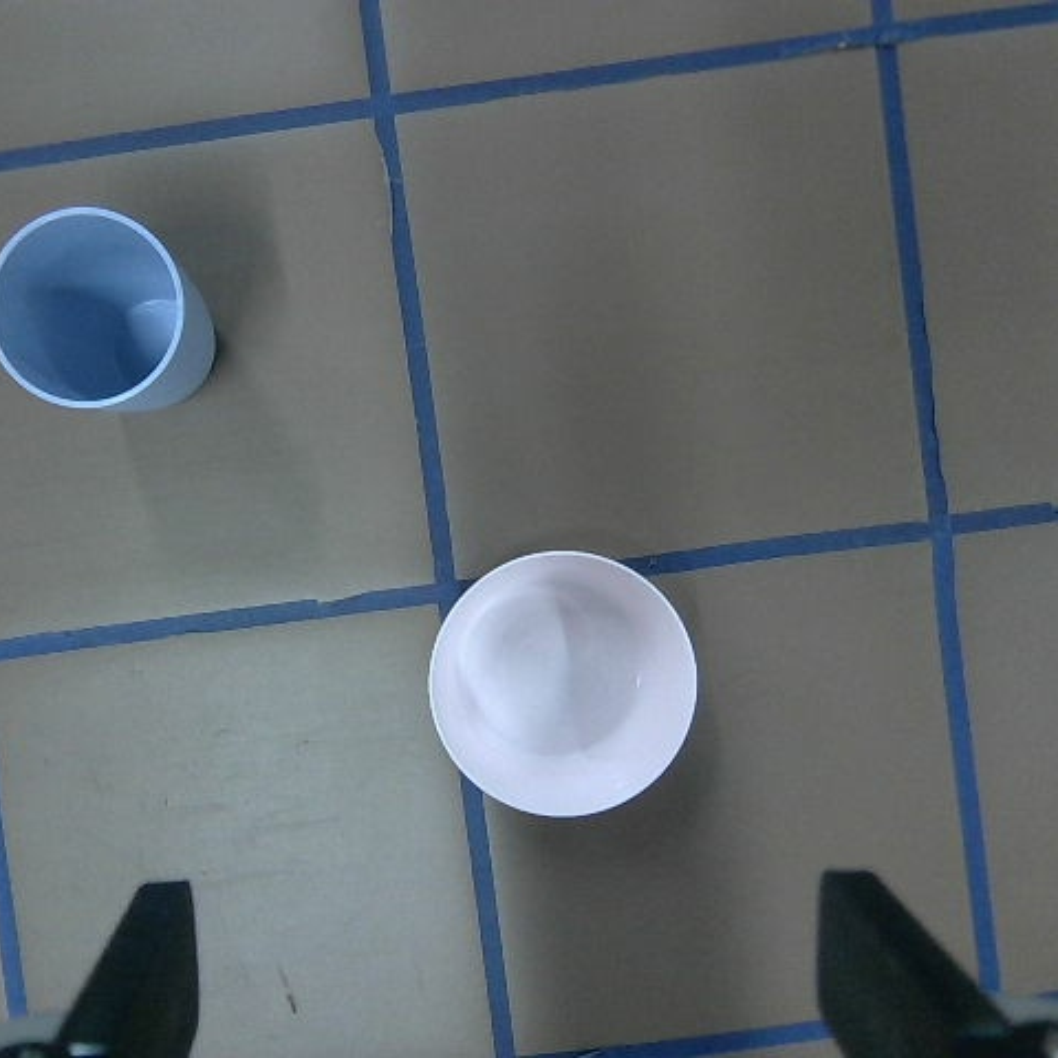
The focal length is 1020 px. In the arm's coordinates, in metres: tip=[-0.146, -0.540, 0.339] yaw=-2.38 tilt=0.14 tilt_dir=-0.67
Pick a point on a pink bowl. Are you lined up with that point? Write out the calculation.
Pink bowl: pixel (563, 686)
Going straight down, the gripper lands at: (467, 666)
Gap right in the picture ≈ 0.048 m
Gap up in the picture ≈ -0.011 m
Picture right, in the arm's axes = (cos(yaw), sin(yaw)) = (cos(-2.38), sin(-2.38)) = (-0.724, -0.690)
Picture up, in the arm's axes = (-sin(yaw), cos(yaw)) = (0.690, -0.724)
Move = gap right · picture right + gap up · picture up = 0.048 · (-0.724, -0.690) + (-0.011) · (0.690, -0.724) = (-0.042, -0.025) m
Goal = tip + move = (-0.146, -0.540) + (-0.042, -0.025) = (-0.188, -0.565) m
Distance to move = √((-0.042)² + (-0.025)²) = 0.049 m
Lined up (within 0.02 m)? 0.049 ≥ 0.02, so no
